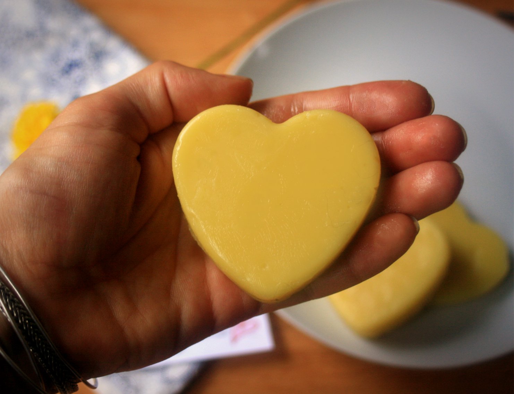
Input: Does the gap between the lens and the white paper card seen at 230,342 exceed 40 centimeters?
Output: nope
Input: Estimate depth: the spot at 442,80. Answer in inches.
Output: 10.3 inches
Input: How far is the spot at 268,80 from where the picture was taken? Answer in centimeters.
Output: 25.3 centimeters
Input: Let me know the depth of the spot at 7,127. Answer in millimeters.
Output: 264 millimeters
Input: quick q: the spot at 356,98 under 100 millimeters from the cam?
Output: nope
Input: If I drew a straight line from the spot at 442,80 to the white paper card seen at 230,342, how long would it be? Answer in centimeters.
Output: 15.9 centimeters
